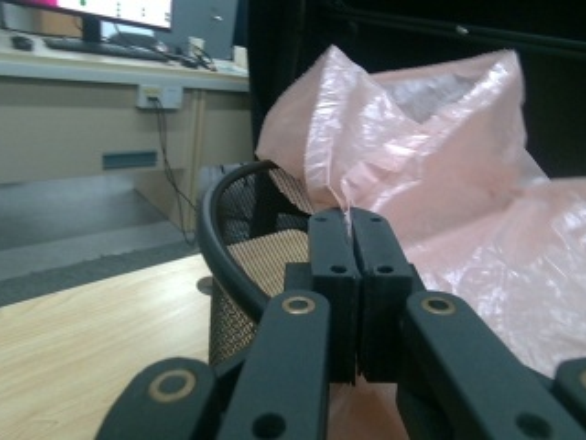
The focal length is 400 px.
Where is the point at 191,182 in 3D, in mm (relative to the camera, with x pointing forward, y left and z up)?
(1779, 452, 168)

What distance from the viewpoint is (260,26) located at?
1391 millimetres

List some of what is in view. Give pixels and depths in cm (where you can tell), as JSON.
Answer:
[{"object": "desk", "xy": [52, 63], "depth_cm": 125.8}, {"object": "pink bag", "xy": [484, 184]}]

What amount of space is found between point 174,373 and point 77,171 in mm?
1618

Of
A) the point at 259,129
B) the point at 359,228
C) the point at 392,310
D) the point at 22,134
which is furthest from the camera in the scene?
the point at 259,129

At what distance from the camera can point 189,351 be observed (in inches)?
18.02

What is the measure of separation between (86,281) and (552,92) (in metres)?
1.59

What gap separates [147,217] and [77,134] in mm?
628

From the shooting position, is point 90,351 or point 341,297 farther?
point 90,351

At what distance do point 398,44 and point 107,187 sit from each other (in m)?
1.67

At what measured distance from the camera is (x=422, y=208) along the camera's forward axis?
0.19 metres

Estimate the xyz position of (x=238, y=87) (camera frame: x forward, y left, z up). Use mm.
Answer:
(1705, 231, 570)

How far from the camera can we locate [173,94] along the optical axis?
5.046 ft

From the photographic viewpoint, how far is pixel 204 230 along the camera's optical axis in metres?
0.14

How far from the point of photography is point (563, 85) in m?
0.97

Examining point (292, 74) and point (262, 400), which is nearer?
point (262, 400)

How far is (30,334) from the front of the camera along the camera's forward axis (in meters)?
0.44

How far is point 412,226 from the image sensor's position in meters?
0.18
